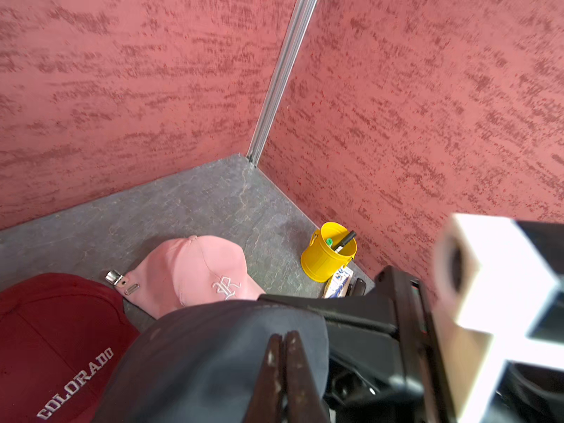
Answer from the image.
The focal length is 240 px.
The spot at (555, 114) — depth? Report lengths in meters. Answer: 0.399 m
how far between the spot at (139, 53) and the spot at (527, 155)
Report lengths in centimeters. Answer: 71.0 cm
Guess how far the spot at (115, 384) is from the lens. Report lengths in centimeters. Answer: 10.8 cm
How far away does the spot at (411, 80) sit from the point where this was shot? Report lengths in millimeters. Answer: 507 mm
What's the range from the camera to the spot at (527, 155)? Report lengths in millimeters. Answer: 436 mm
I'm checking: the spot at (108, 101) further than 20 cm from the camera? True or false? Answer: true
